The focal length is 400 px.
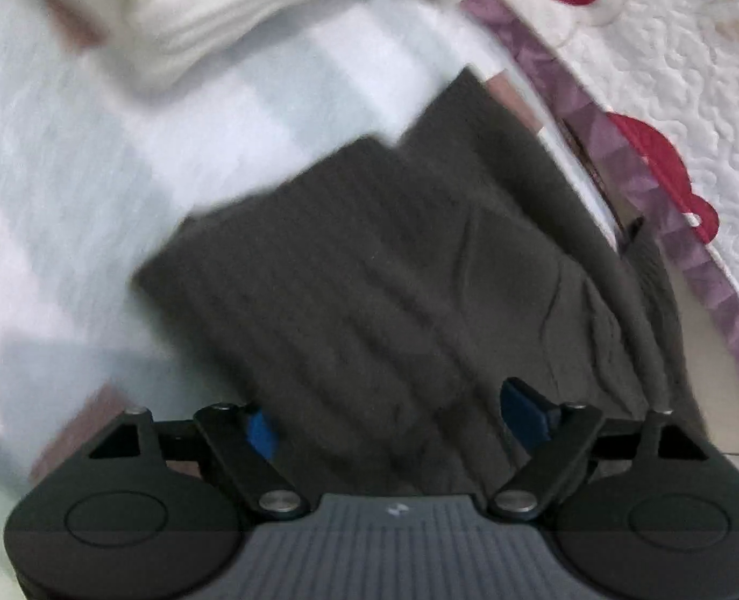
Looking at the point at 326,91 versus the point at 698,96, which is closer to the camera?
the point at 326,91

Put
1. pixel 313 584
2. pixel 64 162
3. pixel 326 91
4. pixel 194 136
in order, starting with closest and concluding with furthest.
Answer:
pixel 313 584 < pixel 64 162 < pixel 194 136 < pixel 326 91

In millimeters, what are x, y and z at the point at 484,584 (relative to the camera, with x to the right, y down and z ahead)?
(14, 37, 41)

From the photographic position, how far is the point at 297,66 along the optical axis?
19.2 cm

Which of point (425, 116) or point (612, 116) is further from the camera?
point (612, 116)

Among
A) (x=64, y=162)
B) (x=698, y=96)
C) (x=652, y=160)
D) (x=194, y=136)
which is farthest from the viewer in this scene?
(x=652, y=160)

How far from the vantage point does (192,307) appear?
0.132 metres

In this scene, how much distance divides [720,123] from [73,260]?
1.717 ft

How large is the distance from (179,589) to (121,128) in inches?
6.51

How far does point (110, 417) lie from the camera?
116 millimetres

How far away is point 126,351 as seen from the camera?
0.125 m

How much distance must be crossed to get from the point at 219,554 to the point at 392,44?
292mm

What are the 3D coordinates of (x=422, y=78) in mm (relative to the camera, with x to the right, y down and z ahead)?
(35, -155, 249)

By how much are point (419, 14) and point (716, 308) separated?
492mm

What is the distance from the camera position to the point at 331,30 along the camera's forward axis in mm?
210

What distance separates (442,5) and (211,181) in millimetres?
297

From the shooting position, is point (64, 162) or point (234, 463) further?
point (64, 162)

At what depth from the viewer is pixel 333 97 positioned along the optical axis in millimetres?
201

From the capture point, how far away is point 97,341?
119mm

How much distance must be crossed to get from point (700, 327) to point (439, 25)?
1.650ft

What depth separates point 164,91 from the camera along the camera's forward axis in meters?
0.147

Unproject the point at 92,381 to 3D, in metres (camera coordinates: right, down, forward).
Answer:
(-0.098, 0.029, 0.115)

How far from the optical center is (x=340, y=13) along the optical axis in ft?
0.716
